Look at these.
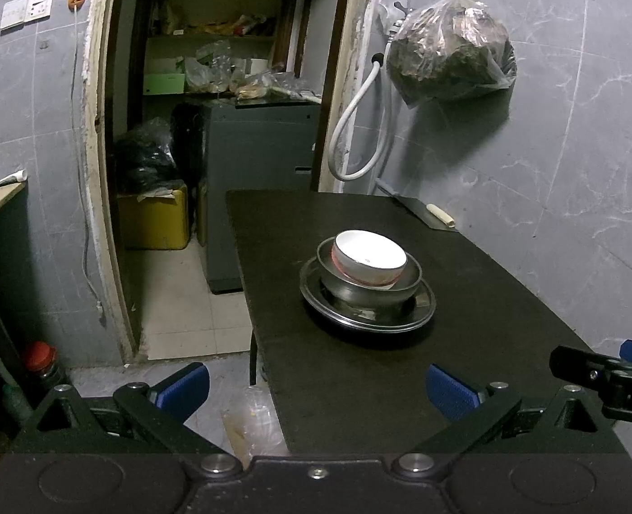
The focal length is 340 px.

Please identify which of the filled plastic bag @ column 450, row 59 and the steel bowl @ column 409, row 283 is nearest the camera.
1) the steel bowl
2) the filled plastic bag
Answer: 1)
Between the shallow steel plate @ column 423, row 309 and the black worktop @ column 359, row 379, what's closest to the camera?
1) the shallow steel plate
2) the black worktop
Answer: 2)
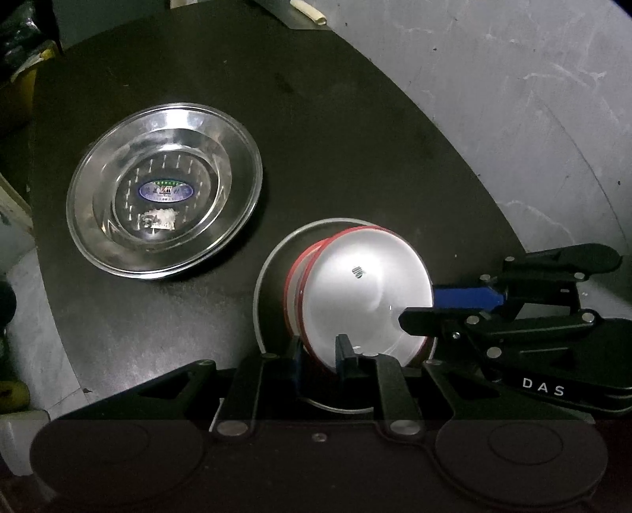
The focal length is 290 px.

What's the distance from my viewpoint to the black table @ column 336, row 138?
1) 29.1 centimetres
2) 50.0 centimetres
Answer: 1)
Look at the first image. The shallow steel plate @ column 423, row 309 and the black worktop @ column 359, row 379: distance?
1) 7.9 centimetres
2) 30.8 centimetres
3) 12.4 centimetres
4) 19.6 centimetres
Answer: 3)
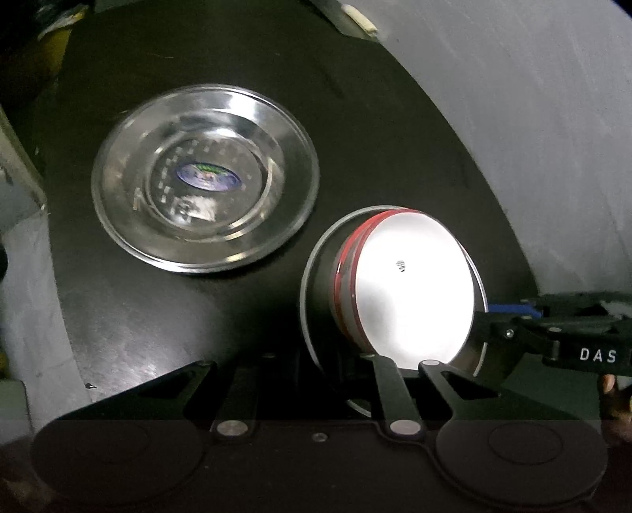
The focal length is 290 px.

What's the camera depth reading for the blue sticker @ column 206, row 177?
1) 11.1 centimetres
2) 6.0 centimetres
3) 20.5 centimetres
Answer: 3)
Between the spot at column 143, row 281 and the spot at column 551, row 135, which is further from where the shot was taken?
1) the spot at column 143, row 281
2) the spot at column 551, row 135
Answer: 2)
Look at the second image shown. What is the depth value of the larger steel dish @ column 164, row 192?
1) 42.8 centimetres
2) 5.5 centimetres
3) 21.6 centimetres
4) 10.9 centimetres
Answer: 3)
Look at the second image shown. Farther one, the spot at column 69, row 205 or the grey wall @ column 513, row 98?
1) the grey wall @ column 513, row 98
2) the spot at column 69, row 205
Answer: 1)
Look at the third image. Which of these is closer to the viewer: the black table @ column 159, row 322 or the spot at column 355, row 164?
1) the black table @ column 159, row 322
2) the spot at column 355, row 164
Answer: 1)
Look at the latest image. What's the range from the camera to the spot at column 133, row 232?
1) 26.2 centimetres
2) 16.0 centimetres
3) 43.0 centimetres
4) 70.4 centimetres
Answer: 2)
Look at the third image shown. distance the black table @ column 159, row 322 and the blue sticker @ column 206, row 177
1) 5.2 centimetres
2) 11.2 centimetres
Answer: 2)
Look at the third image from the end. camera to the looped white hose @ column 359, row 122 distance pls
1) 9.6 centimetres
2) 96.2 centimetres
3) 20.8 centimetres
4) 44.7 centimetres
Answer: 2)
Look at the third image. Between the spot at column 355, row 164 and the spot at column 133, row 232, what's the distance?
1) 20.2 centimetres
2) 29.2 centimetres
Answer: 1)
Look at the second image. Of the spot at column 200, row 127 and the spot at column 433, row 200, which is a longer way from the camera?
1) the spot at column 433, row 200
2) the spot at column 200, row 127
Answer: 1)
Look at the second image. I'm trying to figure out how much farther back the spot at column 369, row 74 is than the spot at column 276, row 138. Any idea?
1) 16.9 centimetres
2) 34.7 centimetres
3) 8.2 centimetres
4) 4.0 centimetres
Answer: 3)
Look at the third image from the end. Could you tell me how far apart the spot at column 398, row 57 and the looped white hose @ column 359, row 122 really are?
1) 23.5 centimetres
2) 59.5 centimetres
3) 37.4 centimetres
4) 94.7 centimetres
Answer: 3)
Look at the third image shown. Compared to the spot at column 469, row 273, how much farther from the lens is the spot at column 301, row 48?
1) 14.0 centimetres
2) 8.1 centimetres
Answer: 1)
